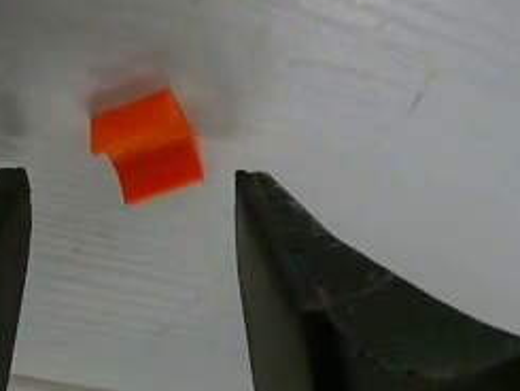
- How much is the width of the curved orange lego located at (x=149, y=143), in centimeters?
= 1.6
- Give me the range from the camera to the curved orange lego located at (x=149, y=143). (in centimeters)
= 14.9
